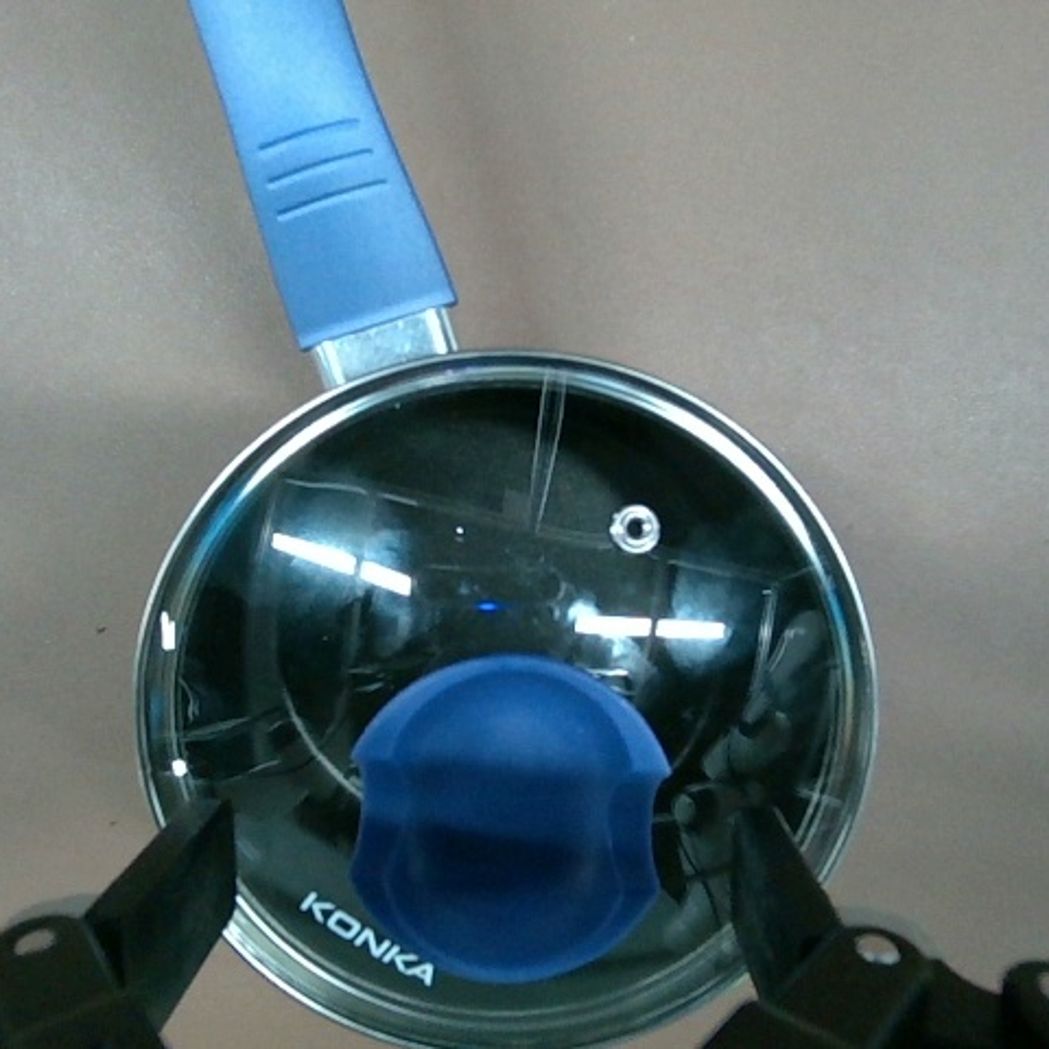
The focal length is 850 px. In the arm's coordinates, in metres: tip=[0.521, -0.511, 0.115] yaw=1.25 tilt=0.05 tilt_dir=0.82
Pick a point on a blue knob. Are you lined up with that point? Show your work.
Blue knob: at (514, 774)
Where the gripper would land: (484, 854)
Offset right in the image ≈ 0.006 m
Offset up in the image ≈ 0.019 m
Image right, in the arm's axes = (cos(yaw), sin(yaw)) = (cos(1.25), sin(1.25)) = (0.315, 0.949)
Image up, in the arm's axes = (-sin(yaw), cos(yaw)) = (-0.949, 0.315)
Move = offset right · image right + offset up · image up = 0.006 · (0.315, 0.949) + 0.019 · (-0.949, 0.315) = (-0.016, 0.012) m
New position = tip + move = (0.521, -0.511) + (-0.016, 0.012) = (0.505, -0.499) m
Distance to move = √((-0.016)² + 0.012²) = 0.02000 m
Lined up (within 0.02 m)? 0.02000 ≥ 0.02, so no
